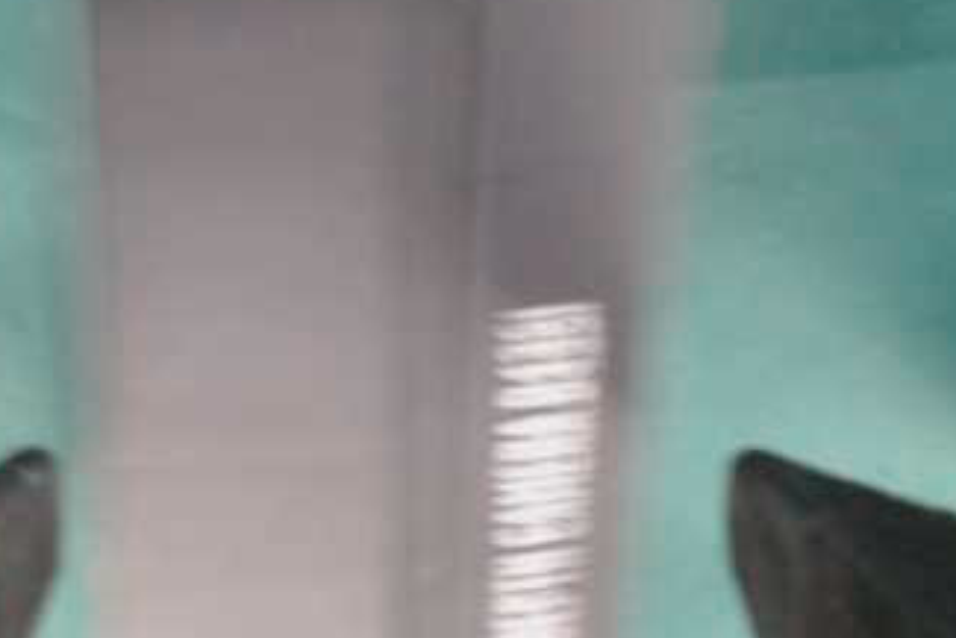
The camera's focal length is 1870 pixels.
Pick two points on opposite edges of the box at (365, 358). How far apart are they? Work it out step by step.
Real span ~ 4.9 cm
Edges: (89, 358), (633, 358)
Apparent span = 633 - 89 = 544 px
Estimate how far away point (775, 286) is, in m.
0.274
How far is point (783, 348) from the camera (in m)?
0.280
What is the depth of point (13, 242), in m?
0.256
